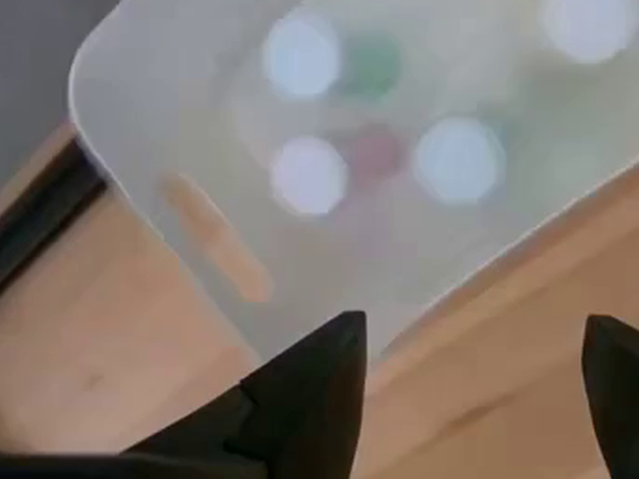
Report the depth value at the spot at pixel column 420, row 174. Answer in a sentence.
From where the picture was taken, the spot at pixel column 420, row 174 is about 19.0 cm away.
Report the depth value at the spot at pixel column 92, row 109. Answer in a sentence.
From where the picture was taken, the spot at pixel column 92, row 109 is about 20.8 cm away.
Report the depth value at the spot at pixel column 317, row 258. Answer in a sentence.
From where the picture was taken, the spot at pixel column 317, row 258 is about 28.1 cm away.
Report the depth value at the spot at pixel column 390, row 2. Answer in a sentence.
From where the picture was taken, the spot at pixel column 390, row 2 is about 24.2 cm away.
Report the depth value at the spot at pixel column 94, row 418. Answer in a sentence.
From where the picture was taken, the spot at pixel column 94, row 418 is about 35.3 cm away.
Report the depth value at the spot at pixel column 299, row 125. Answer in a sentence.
From where the picture was taken, the spot at pixel column 299, row 125 is about 26.9 cm away.
